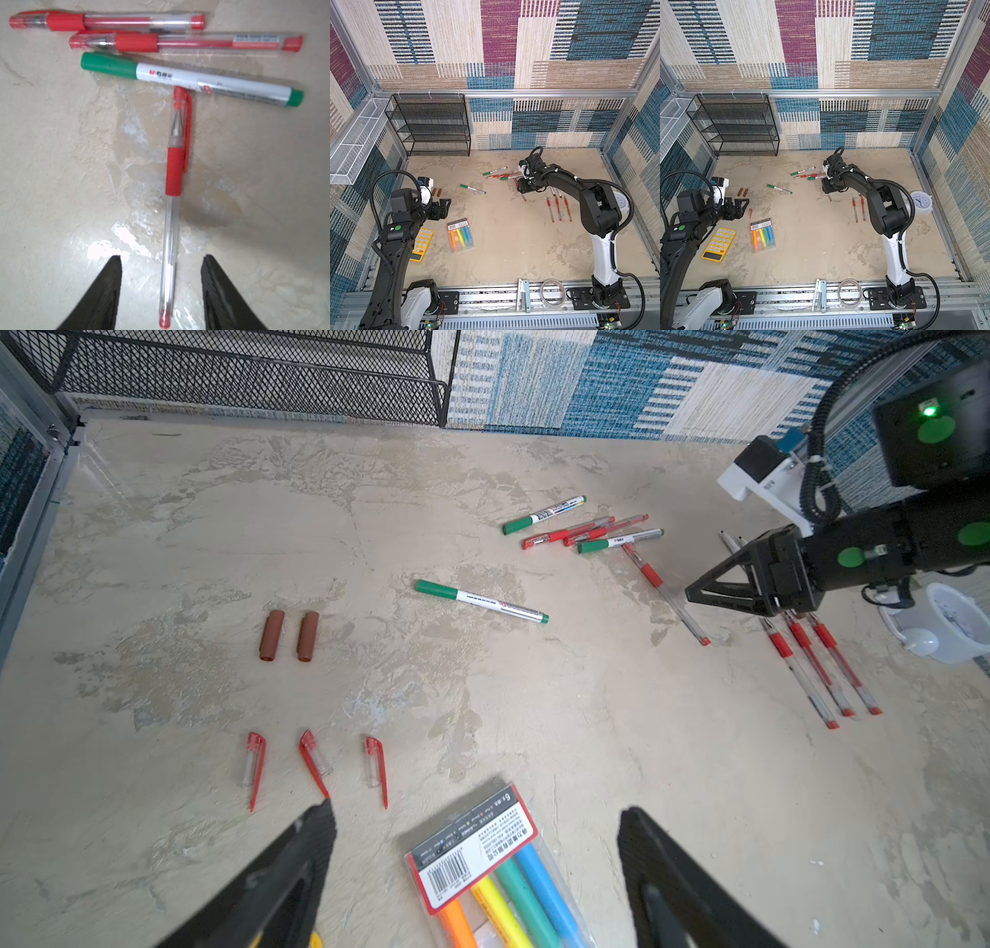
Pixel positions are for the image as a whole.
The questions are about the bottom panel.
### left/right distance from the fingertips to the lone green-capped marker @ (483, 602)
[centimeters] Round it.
Maybe 1cm right.

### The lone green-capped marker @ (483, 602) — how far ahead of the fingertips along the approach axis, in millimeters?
Estimated 272mm.

